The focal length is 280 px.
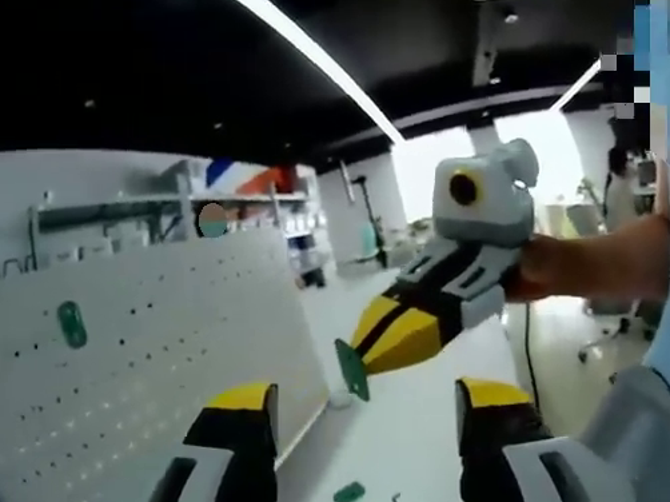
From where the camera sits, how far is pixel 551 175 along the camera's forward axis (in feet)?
13.373

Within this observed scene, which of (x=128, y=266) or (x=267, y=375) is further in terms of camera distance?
(x=267, y=375)

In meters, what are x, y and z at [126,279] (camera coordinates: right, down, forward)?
(-0.229, 0.031, 0.247)

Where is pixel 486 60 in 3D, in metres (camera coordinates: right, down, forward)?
(2.017, -2.653, 2.855)

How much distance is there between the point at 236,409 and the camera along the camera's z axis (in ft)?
0.261

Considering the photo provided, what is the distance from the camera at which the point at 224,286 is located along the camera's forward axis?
38.1 centimetres

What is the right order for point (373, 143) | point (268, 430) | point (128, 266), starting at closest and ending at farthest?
point (268, 430)
point (128, 266)
point (373, 143)

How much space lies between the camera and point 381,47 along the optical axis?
2582 mm

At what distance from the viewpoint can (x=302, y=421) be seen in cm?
44.9

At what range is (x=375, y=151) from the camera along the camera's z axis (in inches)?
217.90

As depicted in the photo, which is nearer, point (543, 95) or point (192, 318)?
point (192, 318)

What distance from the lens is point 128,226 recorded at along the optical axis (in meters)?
2.329

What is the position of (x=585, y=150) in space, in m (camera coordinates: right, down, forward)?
(4.892, -2.036, 3.713)

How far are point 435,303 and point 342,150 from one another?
588.7 cm

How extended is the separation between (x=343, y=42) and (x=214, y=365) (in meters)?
3.109

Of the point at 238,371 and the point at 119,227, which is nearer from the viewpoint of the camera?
the point at 238,371

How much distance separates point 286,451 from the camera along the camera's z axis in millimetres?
385

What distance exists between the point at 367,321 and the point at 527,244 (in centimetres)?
13.5

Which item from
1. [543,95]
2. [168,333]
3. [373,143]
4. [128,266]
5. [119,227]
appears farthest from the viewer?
[373,143]

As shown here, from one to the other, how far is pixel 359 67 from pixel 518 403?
12.180 ft

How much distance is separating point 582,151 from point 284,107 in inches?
217.77

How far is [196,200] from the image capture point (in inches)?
101.96

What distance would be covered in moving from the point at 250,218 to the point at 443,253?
3818 mm
